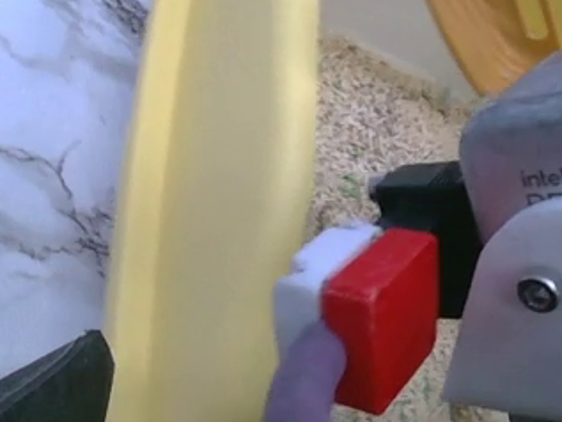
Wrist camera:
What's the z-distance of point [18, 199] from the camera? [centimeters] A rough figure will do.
around 30 cm
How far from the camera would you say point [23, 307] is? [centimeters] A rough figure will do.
around 29 cm
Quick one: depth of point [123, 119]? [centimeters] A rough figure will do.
around 34 cm
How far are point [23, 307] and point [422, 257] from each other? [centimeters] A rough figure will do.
around 24 cm
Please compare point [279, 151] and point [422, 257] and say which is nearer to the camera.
point [422, 257]
